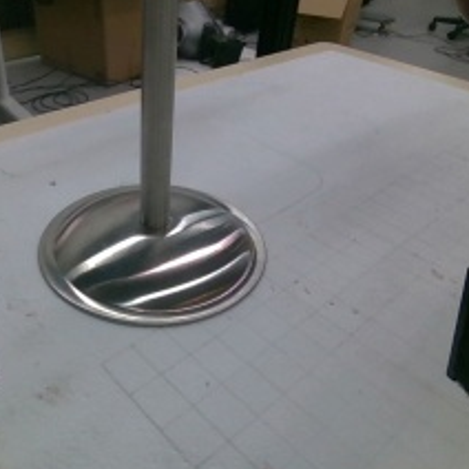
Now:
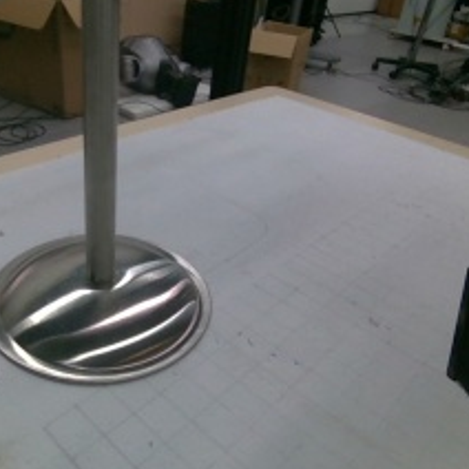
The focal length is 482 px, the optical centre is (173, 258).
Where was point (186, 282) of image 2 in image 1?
[241, 231]
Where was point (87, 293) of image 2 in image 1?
[141, 239]
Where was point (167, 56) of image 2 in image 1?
[211, 20]
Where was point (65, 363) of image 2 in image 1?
[121, 306]
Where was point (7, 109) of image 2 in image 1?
[50, 77]
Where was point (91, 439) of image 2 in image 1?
[148, 376]
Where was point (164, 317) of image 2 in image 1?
[220, 264]
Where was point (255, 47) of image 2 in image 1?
[304, 8]
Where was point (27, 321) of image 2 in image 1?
[83, 266]
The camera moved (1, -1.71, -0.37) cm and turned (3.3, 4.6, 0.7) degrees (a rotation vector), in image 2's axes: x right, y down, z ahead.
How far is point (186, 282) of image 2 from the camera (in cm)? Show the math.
Same point in image 1: (241, 231)
Lens distortion: small
With the camera's turn undone = (241, 231) rotated by (-3.3, -4.6, -0.7) degrees = (202, 258)
Shift in y = 258 - 282 = -24 px
Pixels from centre = 258 - 258 = 0 px
Depth = (focal length * move down - pixels from centre * move ahead) / shift = (482 * (-1.71) - 0 * (-0.37)) / (-24) = (-824.22 - 0) / (-24) = -824.22 / (-24) = 34.3 cm
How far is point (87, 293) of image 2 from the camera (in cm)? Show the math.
Same point in image 1: (141, 239)
Lens distortion: small
With the camera's turn undone = (141, 239) rotated by (-3.3, -4.6, -0.7) degrees = (102, 267)
Shift in y = 267 - 293 = -26 px
Pixels from centre = 267 - 258 = 9 px
Depth = (focal length * move down - pixels from centre * move ahead) / shift = (482 * (-1.71) - 9 * (-0.37)) / (-26) = (-824.22 - (-3.33)) / (-26) = -820.89 / (-26) = 31.6 cm
